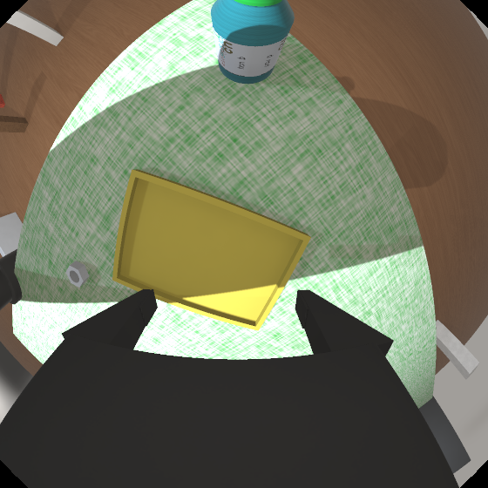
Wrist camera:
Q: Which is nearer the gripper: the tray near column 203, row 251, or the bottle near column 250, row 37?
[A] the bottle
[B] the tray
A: B
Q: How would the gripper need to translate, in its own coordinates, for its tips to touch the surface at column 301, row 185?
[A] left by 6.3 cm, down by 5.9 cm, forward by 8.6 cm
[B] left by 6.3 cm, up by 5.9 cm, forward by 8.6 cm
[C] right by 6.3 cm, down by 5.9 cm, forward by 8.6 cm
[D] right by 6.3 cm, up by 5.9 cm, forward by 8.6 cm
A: D
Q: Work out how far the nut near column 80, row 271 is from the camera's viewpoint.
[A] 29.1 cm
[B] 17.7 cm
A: B
